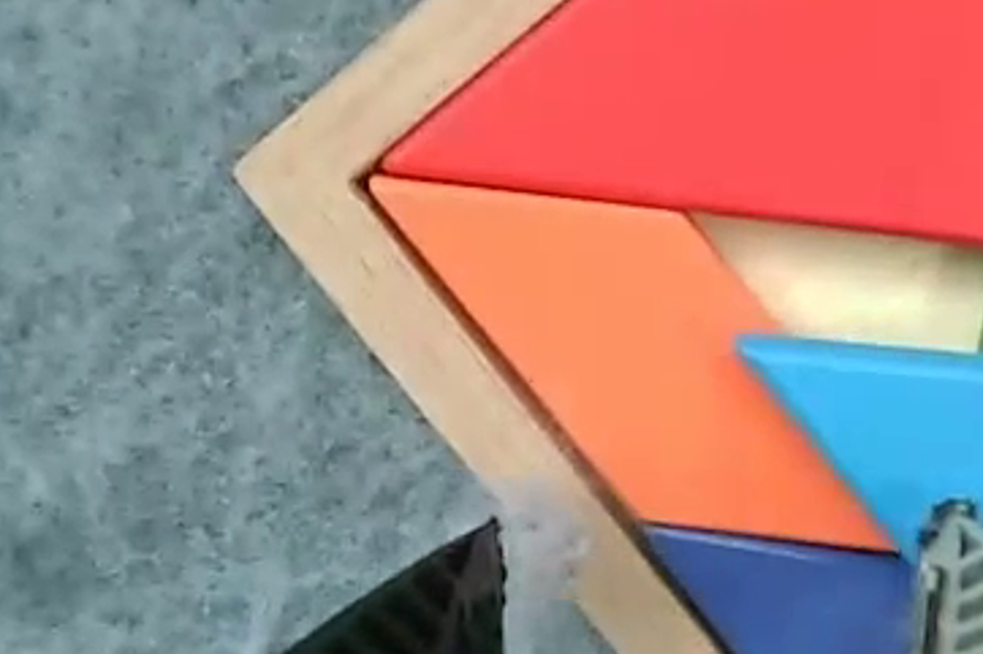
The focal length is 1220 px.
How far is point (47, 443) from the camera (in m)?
0.157
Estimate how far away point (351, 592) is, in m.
0.157
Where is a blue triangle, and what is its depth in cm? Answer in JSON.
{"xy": [919, 430], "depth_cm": 13.0}
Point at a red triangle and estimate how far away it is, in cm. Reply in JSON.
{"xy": [824, 44], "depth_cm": 12.7}
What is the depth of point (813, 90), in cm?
12.8
